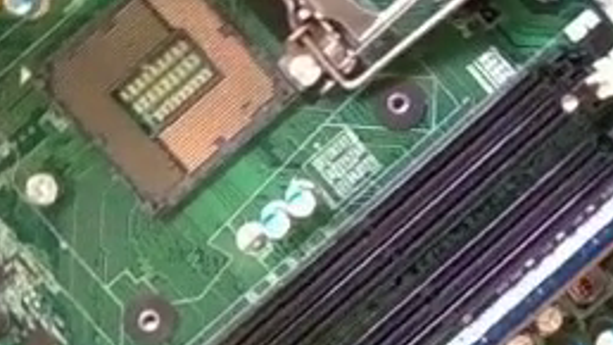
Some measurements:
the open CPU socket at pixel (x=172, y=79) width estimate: 4 cm
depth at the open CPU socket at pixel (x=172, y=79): 21 cm
